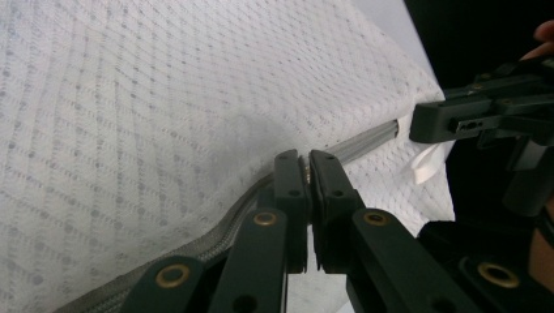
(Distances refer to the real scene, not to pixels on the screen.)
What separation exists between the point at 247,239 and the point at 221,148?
52 mm

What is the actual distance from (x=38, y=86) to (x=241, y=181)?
8.0cm

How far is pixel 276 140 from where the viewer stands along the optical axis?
12.4 cm

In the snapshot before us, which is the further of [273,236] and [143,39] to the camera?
[143,39]

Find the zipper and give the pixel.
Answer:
(366, 140)

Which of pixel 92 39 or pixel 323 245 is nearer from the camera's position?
pixel 323 245

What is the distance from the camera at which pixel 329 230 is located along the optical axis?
0.074m

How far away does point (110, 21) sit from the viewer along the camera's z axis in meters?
0.116

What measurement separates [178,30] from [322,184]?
107 mm

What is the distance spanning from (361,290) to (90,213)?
0.079 metres

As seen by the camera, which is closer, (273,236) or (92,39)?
(273,236)

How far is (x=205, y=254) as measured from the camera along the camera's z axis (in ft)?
0.334

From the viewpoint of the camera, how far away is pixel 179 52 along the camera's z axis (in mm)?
136

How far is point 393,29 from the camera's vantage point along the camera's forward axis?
0.293 m

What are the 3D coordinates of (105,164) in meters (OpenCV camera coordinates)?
(-0.053, 0.003, 0.087)

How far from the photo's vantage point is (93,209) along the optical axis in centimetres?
8.5

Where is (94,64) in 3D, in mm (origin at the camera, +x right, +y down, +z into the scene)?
(-73, -37, 113)

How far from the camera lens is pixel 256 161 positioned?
11.4 centimetres
